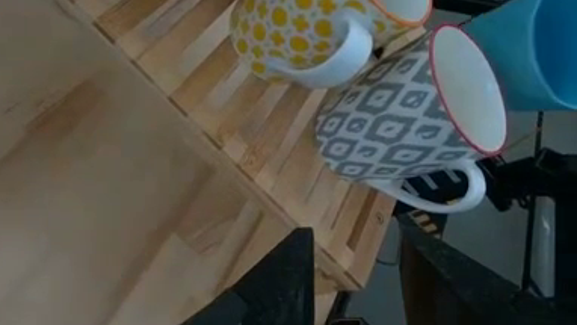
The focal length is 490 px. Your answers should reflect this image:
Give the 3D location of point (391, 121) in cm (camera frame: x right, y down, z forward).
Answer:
(5.8, -2.3, 27.1)

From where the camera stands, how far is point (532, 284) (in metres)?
2.758

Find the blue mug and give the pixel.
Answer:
(541, 43)

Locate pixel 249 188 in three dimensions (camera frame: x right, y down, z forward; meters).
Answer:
(-0.023, 0.016, 0.303)

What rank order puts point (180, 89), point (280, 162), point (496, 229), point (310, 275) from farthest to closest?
point (496, 229)
point (280, 162)
point (180, 89)
point (310, 275)

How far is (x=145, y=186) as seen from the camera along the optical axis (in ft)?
1.423

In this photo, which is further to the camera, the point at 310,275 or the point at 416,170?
the point at 416,170

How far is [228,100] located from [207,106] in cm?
1.8

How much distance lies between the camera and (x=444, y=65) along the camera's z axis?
28.0 centimetres

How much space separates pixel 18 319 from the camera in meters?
0.342

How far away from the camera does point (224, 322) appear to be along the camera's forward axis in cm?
6.4

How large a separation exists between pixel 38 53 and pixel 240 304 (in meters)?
0.407

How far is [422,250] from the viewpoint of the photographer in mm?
89

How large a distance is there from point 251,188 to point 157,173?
0.170 metres

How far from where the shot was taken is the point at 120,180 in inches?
16.58

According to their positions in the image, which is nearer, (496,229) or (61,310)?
(61,310)

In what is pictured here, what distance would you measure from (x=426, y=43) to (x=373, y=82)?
37mm

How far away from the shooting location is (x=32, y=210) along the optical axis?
37.0 centimetres
